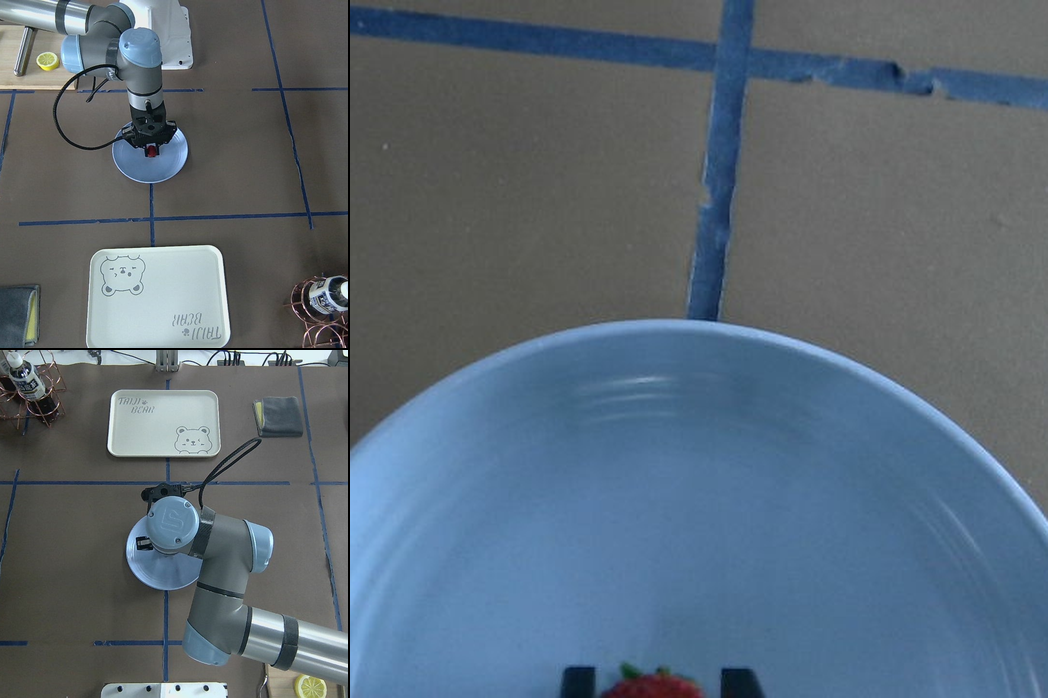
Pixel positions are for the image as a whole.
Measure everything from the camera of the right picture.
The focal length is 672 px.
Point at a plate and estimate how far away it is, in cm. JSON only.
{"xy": [502, 509], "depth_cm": 17.5}
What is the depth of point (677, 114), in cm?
19.5
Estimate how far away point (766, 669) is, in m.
0.167
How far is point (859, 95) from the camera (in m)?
0.195
